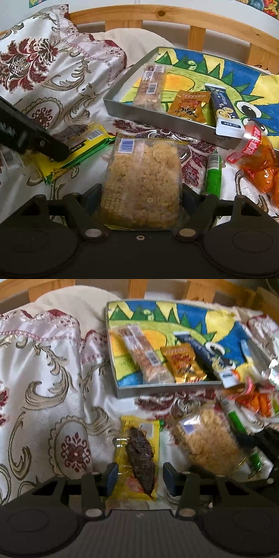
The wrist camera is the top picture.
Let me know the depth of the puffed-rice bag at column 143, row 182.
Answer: The puffed-rice bag at column 143, row 182 sits about 133 millimeters away.
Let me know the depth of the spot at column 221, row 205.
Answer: The spot at column 221, row 205 sits about 80 millimeters away.
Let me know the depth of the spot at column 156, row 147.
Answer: The spot at column 156, row 147 sits about 157 millimeters away.
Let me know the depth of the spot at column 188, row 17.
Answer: The spot at column 188, row 17 sits about 340 millimeters away.
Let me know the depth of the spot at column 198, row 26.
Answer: The spot at column 198, row 26 sits about 348 millimeters away.
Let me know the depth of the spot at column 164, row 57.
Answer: The spot at column 164, row 57 sits about 375 millimeters away.
